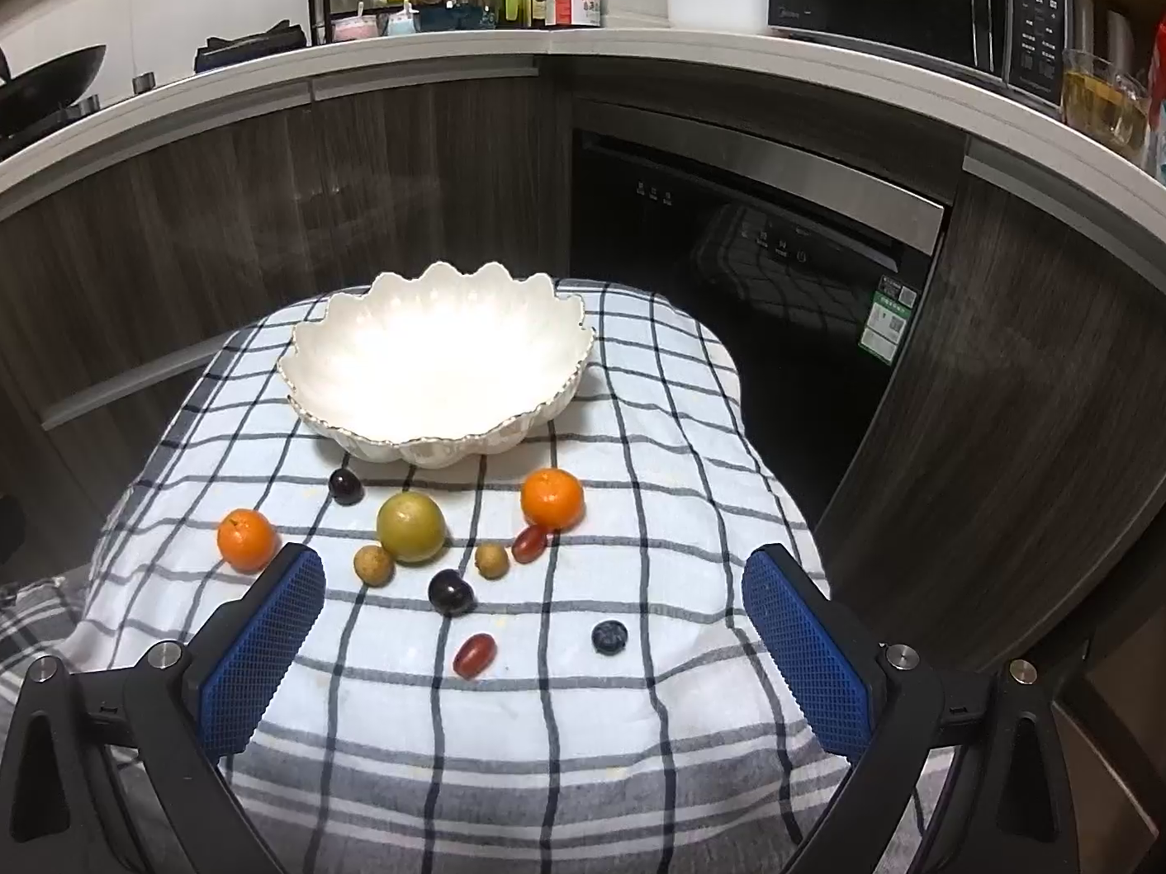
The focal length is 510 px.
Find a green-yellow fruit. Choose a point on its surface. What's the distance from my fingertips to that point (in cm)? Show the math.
Where the fingertips would meet: at (538, 536), depth ≈ 12.9 cm
Green-yellow fruit: at (409, 526), depth ≈ 31.5 cm
Forward = object depth - fingertip depth = 31.5 - 12.9 = 18.6 cm
Right of the fingertips ≈ -8.1 cm
Down from the fingertips ≈ 4.8 cm
Total distance = √(forward² + right² + down²) = √(18.6² + (-8.1)² + 4.8²) = 20.8 cm
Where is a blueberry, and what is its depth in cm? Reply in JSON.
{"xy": [609, 636], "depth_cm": 27.3}
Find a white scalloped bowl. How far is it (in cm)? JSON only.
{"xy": [436, 370], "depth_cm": 50.3}
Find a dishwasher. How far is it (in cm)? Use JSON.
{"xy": [758, 238], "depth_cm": 53.1}
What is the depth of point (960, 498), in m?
0.374
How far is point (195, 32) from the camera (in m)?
0.721
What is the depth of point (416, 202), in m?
0.730
